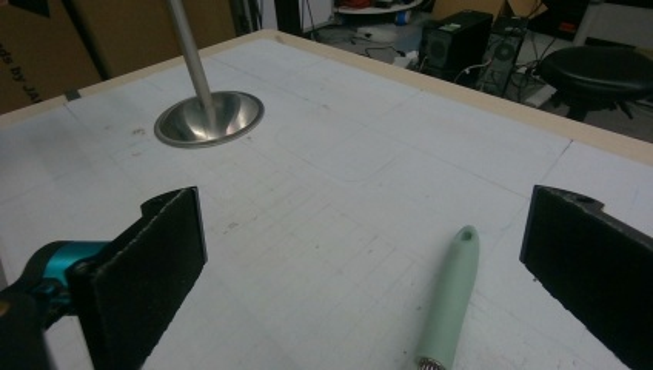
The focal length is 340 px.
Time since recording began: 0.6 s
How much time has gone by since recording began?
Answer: 0.6 seconds have gone by since recording began.
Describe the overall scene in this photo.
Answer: A pale, scuffed tabletop with a light wooden edge fills most of the view, with a shiny metal ladle-like object and a light green handle lying on it. Two dark gripper jaws reach in from the left and right. Behind the table are cardboard boxes, a black stool and a cluttered floor with electronics and cables.
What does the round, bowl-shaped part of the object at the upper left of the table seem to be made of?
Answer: Shiny metal
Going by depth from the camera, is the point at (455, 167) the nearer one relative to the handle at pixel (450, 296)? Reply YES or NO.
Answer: NO.
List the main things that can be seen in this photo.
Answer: Metal ladle-like object, green handle, gripper jaws, table, cardboard boxes, black stool, electronics, cables
